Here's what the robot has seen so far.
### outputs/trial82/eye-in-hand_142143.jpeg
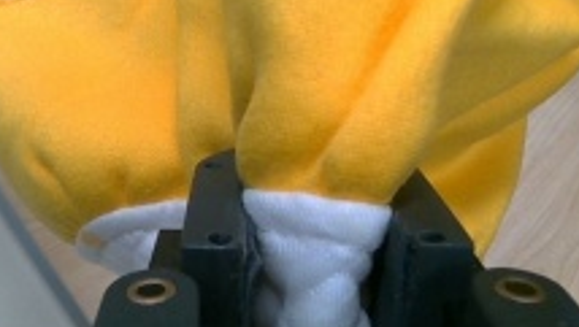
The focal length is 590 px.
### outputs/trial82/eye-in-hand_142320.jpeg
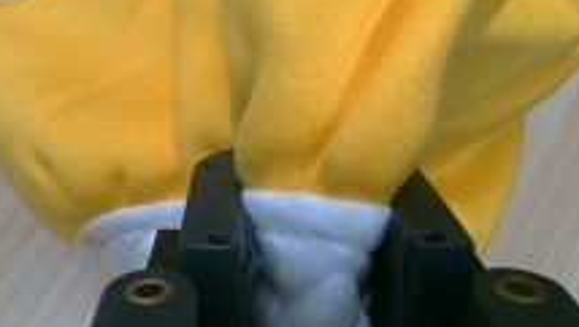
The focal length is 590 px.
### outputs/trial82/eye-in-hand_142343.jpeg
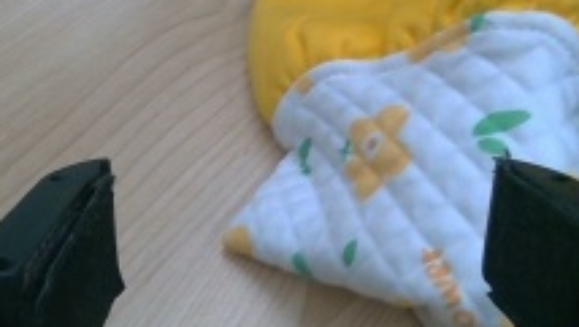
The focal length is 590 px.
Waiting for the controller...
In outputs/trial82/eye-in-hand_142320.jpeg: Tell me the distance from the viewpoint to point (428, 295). ~3.1 inches
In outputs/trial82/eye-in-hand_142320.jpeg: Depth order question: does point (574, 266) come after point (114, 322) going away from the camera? Yes
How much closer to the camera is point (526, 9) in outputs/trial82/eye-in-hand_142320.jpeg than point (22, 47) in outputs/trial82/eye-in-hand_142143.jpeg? 1.9 inches
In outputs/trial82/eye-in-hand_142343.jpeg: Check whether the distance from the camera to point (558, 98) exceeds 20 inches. No
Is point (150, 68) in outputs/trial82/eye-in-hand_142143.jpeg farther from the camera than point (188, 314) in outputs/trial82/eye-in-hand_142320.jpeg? Yes
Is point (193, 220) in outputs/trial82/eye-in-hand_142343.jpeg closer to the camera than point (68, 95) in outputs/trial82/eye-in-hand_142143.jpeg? No
